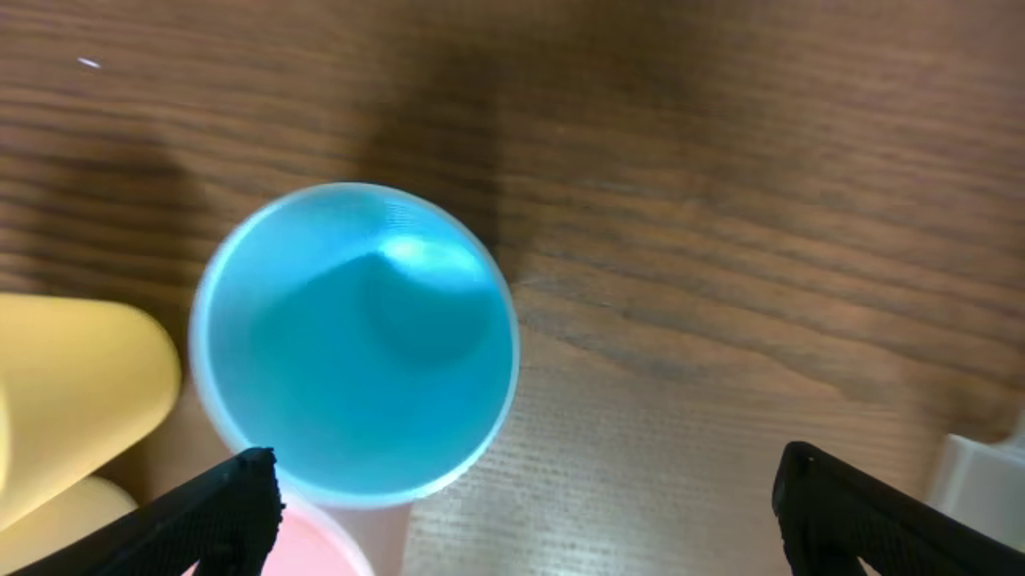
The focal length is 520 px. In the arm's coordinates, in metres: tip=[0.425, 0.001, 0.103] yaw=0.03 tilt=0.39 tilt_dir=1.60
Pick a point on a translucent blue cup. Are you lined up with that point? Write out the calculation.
Translucent blue cup: pixel (354, 330)
Going straight down, the gripper lands at: (512, 417)
Offset right in the image ≈ -0.060 m
Offset up in the image ≈ 0.011 m
Image right, in the arm's axes = (cos(yaw), sin(yaw)) = (cos(0.03), sin(0.03)) = (1.000, 0.030)
Image up, in the arm's axes = (-sin(yaw), cos(yaw)) = (-0.030, 1.000)
Move = offset right × image right + offset up × image up = -0.060 × (1.000, 0.030) + 0.011 × (-0.030, 1.000) = (-0.060, 0.009) m
New position = tip + move = (0.425, 0.001) + (-0.060, 0.009) = (0.365, 0.010) m
Distance to move = √((-0.060)² + 0.009²) = 0.061 m
Lined up (within 0.02 m)? 0.061 ≥ 0.02, so no
